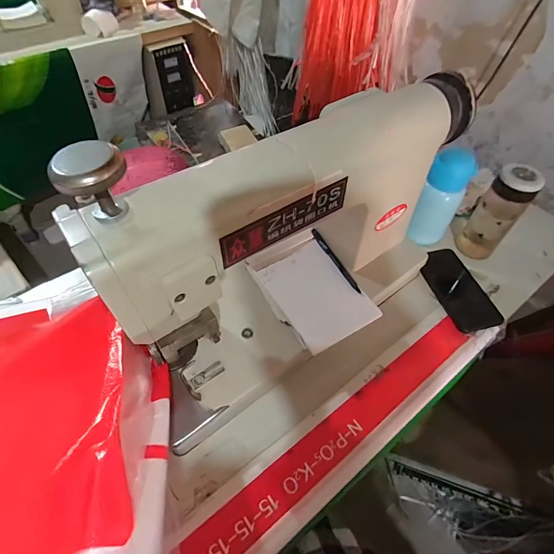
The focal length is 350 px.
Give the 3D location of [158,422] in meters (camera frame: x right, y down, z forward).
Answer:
(-0.132, 0.161, 0.384)

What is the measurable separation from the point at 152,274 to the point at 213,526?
1.018 ft

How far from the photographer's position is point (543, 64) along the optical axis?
757mm

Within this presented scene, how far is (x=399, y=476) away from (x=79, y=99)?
1704 mm

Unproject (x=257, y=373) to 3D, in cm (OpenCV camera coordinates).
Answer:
(-2.6, 12.8, 46.0)

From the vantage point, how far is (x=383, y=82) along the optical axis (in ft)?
2.90

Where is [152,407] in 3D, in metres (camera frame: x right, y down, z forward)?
(-0.143, 0.149, 0.397)

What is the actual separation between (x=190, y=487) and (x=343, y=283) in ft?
1.14

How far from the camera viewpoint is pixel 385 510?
0.96m

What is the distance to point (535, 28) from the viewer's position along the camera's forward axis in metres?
0.70

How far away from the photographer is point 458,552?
0.89 metres

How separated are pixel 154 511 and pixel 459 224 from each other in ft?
2.23

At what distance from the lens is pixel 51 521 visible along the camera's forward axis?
28.4cm

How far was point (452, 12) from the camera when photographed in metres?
0.79

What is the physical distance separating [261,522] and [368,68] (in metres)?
0.96

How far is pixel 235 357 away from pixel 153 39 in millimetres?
1421

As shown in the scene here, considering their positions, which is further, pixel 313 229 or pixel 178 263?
pixel 313 229

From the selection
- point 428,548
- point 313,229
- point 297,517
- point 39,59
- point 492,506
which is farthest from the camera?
point 39,59

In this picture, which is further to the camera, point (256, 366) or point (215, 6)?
point (215, 6)

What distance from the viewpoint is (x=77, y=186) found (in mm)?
250

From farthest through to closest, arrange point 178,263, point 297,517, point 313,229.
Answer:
point 313,229, point 297,517, point 178,263

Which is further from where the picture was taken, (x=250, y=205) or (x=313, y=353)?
(x=313, y=353)

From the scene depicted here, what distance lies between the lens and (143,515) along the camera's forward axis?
301mm
